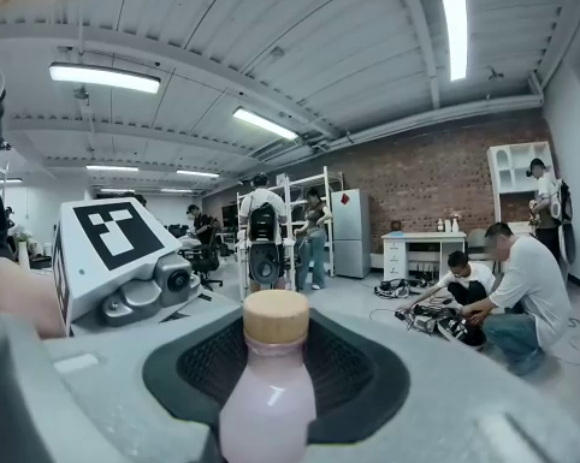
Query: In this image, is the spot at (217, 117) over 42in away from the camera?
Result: Yes
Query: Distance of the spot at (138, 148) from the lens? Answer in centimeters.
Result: 297.8cm
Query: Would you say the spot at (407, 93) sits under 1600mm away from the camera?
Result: No
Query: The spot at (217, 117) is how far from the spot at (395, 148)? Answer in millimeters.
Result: 3106mm
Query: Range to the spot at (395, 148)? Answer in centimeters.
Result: 276.9cm
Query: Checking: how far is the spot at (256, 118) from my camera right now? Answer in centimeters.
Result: 215.4cm
